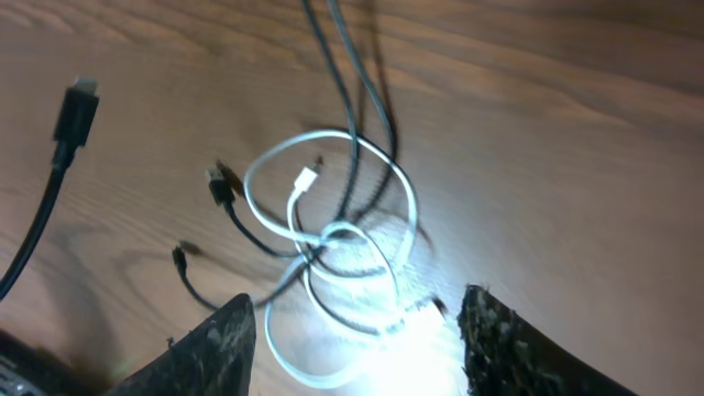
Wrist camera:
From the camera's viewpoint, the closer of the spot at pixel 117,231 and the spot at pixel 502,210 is the spot at pixel 502,210.
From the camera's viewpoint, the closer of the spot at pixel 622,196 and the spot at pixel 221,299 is the spot at pixel 622,196.
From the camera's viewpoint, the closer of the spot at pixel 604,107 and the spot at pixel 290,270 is the spot at pixel 604,107.
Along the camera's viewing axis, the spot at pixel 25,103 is 37.3 centimeters out.
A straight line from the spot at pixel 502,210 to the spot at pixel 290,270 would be 16.2 centimeters long.
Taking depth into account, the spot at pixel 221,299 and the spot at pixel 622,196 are 30.4 centimeters apart.
